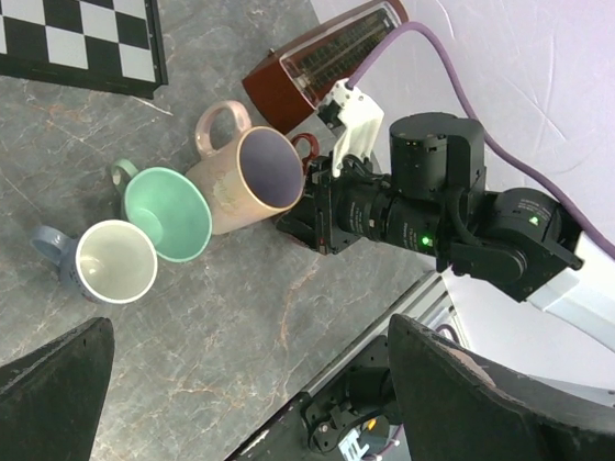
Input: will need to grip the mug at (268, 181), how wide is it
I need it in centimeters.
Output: About 10.7cm
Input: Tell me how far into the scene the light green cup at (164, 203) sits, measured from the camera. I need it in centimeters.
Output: About 49.6cm
